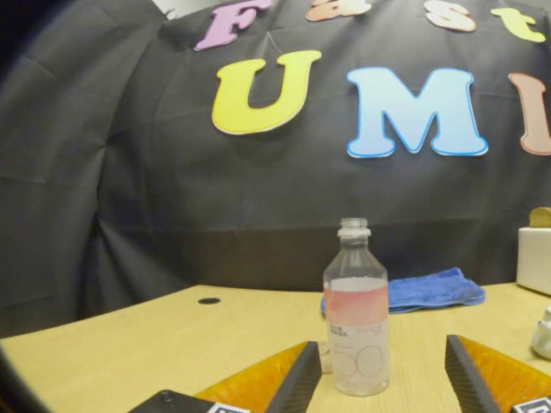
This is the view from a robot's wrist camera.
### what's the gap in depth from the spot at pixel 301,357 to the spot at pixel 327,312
approx. 13.9 cm

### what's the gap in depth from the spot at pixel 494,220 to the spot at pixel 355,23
approx. 19.6 cm

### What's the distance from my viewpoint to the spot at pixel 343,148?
approx. 71.5 cm

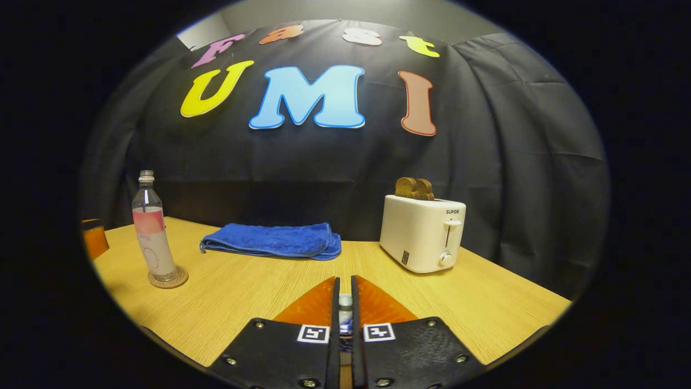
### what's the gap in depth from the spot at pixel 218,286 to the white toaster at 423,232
approx. 10.2 cm

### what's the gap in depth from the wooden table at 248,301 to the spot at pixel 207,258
approx. 9.6 cm

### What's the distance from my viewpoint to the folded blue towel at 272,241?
approx. 39.2 cm

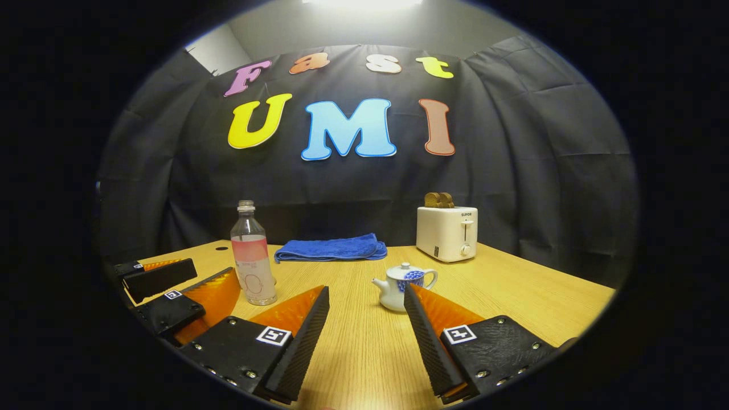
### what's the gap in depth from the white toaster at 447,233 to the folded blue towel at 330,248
approx. 10.7 cm

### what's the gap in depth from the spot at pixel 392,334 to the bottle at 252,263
approx. 4.7 cm

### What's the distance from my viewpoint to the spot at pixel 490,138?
approx. 63.8 cm

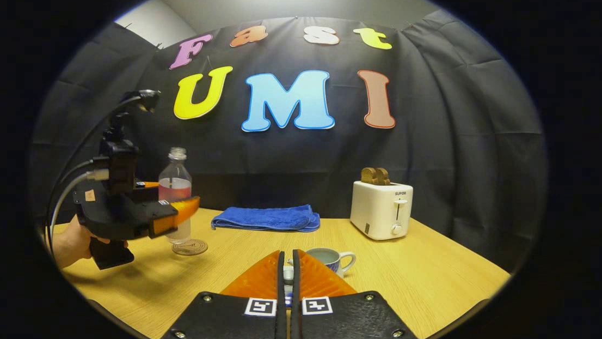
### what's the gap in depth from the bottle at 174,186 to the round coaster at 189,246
approx. 10.5 cm

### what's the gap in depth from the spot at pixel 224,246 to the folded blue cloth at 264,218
approx. 17.6 cm

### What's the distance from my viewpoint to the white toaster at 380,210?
approx. 40.2 cm

